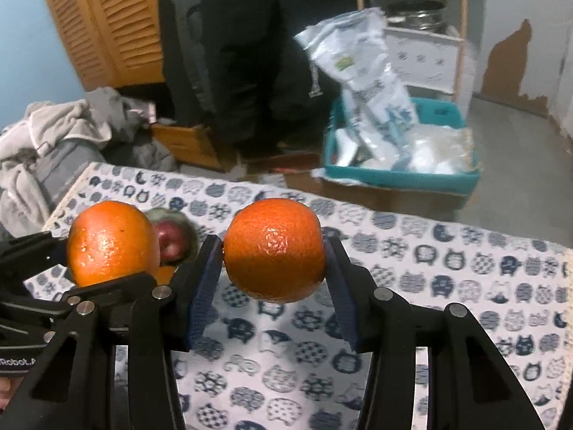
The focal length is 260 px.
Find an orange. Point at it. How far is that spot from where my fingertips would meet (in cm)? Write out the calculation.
Where the fingertips would meet: at (273, 250), depth ~ 12.9 cm
Orange: at (273, 254), depth ~ 9.7 cm
Ahead = object depth - fingertip depth = 9.7 - 12.9 = -3.2 cm
Right of the fingertips ~ 0.0 cm
Down from the fingertips ~ -0.7 cm
Straight-line distance = sqrt(ahead**2 + right**2 + down**2) = sqrt((-3.2)**2 + 0.0**2 + (-0.7)**2) = 3.3 cm
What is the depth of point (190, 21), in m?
0.525
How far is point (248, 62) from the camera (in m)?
0.555
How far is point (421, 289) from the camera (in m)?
0.309
